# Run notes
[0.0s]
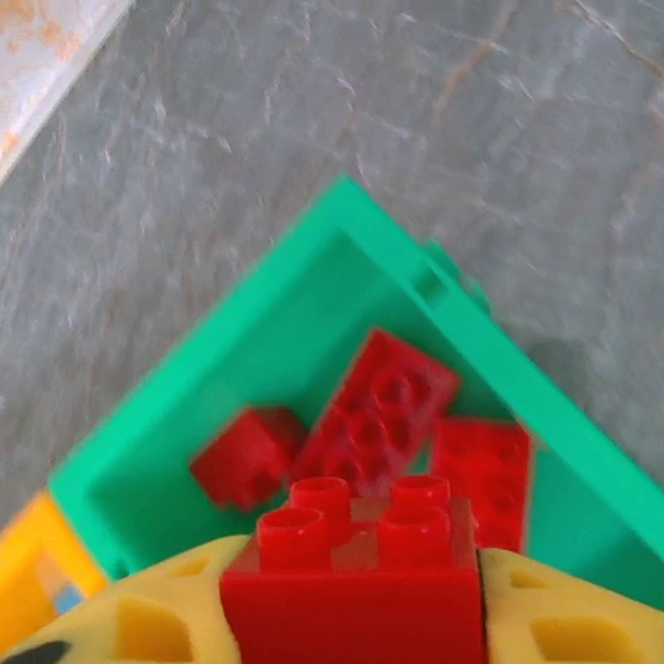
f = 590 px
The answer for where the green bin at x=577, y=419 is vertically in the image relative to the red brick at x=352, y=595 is up.
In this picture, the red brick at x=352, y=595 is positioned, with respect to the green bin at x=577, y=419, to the left.
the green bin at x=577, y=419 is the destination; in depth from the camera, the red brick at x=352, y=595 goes farther
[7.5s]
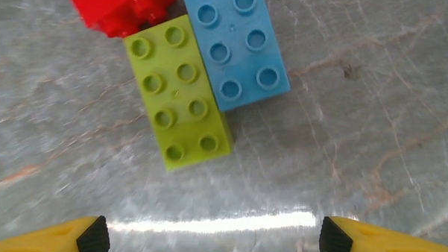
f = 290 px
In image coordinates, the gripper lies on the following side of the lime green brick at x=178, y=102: right.
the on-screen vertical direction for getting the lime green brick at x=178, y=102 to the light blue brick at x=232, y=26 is up
